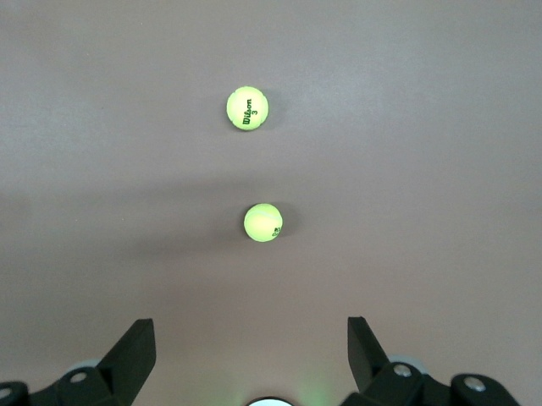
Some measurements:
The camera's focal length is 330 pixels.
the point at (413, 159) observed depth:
58.8 cm
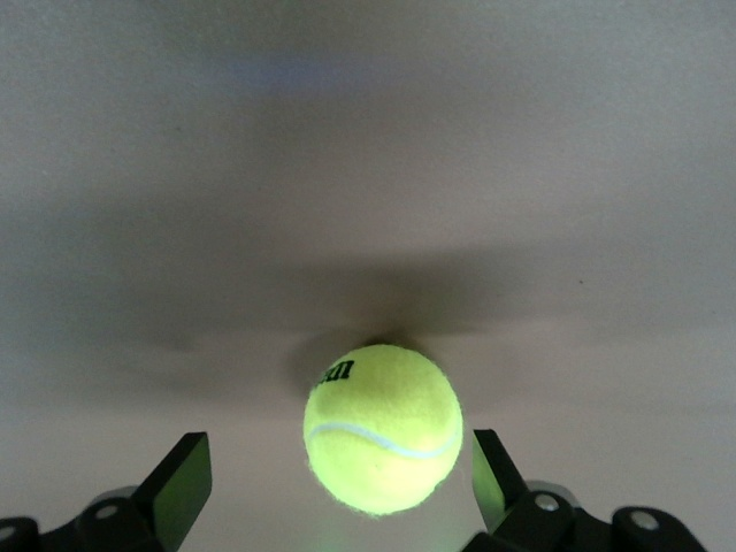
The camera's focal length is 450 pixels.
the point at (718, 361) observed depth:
20.4 cm
